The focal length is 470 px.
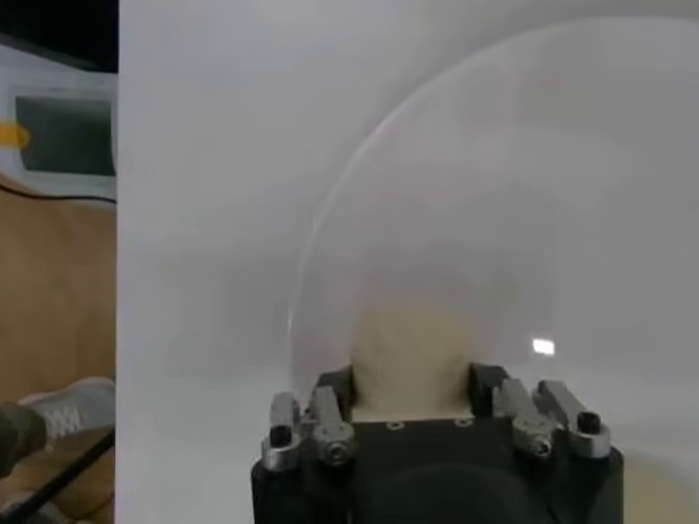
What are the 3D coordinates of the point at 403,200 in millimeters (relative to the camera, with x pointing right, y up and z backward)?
(27, 31, -232)

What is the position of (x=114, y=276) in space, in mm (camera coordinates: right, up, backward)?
(-500, -33, -1040)

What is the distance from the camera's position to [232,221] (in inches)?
9.97

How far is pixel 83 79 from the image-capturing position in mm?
767

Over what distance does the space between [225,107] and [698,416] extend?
29.3cm

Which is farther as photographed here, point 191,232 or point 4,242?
point 4,242

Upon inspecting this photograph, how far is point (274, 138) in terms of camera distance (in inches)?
9.77

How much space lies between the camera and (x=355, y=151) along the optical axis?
24.3cm

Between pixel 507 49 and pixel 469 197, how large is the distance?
0.072 meters

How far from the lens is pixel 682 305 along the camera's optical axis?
0.224 m

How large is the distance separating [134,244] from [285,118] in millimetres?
105

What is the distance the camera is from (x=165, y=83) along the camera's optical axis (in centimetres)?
25.4

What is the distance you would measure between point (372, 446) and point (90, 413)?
3.585ft

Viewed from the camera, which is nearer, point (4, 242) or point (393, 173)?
point (393, 173)

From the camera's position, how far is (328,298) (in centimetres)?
23.8

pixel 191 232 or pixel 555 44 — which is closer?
pixel 555 44

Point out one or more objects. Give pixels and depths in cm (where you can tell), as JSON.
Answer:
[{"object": "cream baozi", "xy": [413, 349]}, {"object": "plate", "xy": [570, 214], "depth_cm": 22.7}]

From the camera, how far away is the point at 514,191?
0.751ft
